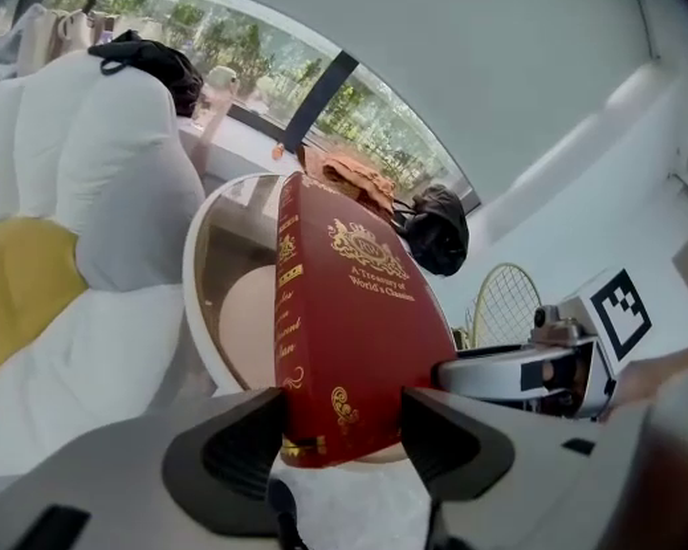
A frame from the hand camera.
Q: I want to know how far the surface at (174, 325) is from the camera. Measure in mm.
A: 238
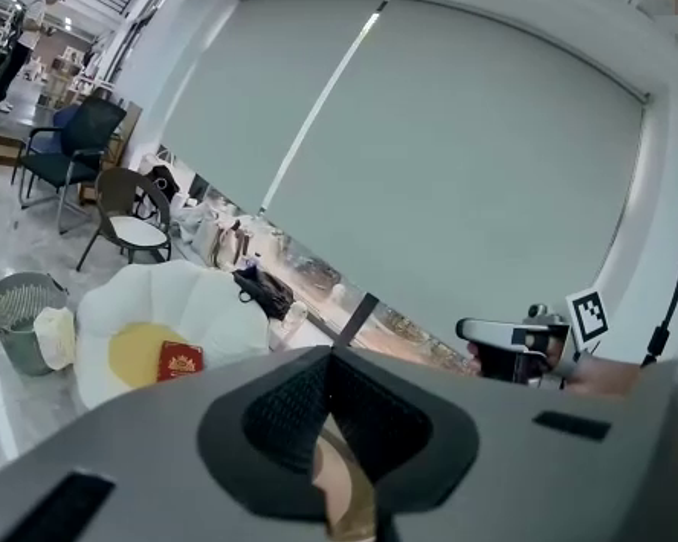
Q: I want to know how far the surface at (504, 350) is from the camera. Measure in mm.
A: 250
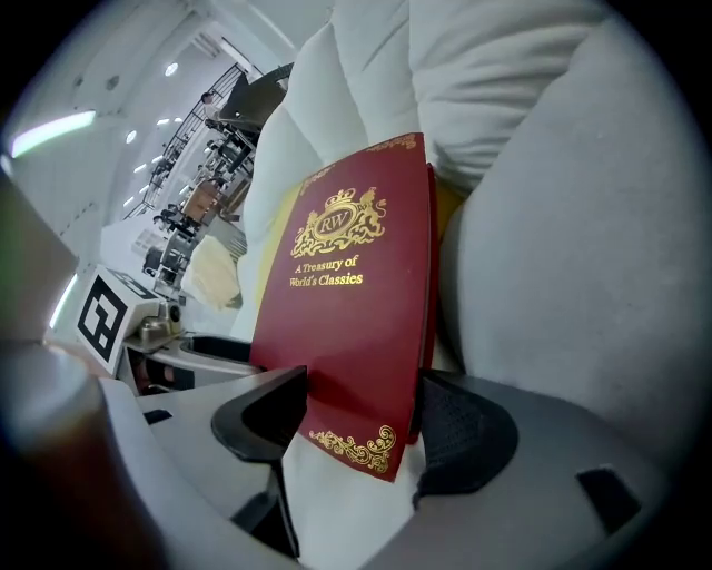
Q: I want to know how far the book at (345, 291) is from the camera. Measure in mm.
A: 103
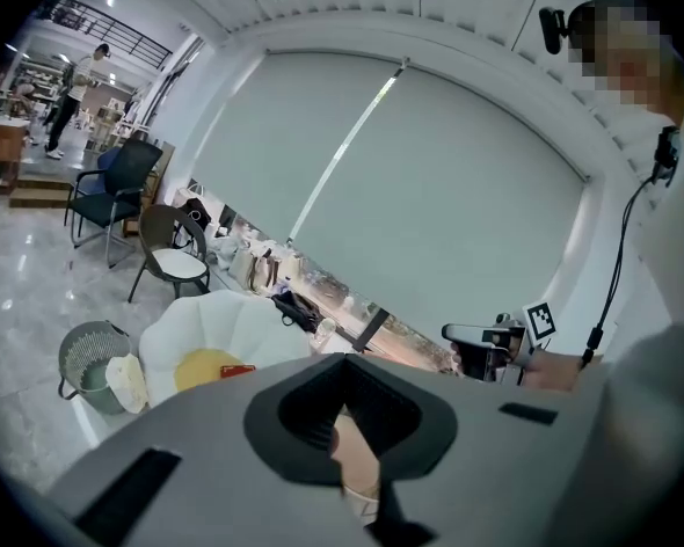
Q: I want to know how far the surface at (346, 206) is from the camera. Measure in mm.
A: 1076
